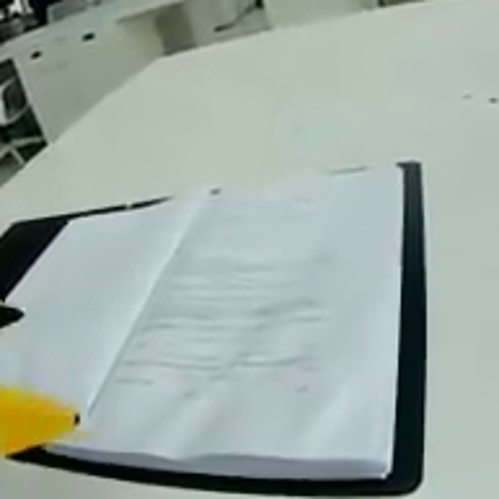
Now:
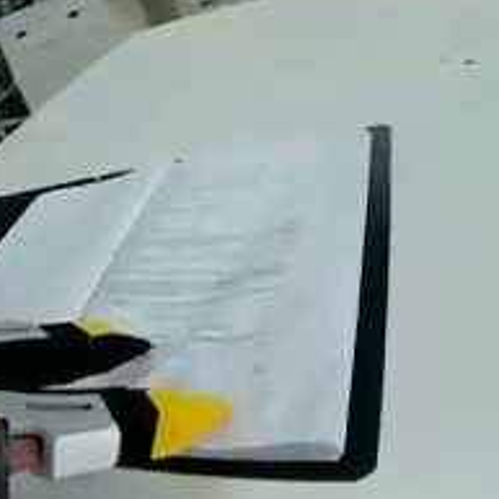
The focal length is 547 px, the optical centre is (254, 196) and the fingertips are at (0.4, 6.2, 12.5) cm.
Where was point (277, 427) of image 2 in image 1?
[324, 447]
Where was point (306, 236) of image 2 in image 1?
[344, 266]
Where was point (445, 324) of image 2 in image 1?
[480, 350]
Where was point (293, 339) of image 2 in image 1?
[336, 364]
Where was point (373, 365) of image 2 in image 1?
[415, 388]
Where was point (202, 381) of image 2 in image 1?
[249, 403]
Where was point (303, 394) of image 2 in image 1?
[348, 415]
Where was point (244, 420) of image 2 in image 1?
[291, 440]
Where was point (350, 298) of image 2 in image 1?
[390, 325]
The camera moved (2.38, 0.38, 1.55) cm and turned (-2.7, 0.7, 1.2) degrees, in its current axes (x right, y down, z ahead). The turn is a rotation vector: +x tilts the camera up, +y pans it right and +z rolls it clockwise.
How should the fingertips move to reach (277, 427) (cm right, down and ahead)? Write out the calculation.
Same point in image 1: (324, 447)
Lens distortion: too large to triangulate
Depth ≈ 23.4 cm
Right of the camera ≈ 1.1 cm
Down from the camera ≈ 10.6 cm
Offset = (right, down, depth) − fingertips = (1.1, 10.6, 23.4) − (0.4, 6.2, 12.5) = (0.7, 4.4, 10.9) cm
Between the fingers? no
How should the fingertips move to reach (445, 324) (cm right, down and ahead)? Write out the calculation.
Same point in image 1: (480, 350)
Lens distortion: too large to triangulate
Depth ≈ 26.7 cm
Right of the camera ≈ 9.9 cm
Down from the camera ≈ 6.7 cm
Offset = (right, down, depth) − fingertips = (9.9, 6.7, 26.7) − (0.4, 6.2, 12.5) = (9.5, 0.5, 14.2) cm
Between the fingers? no
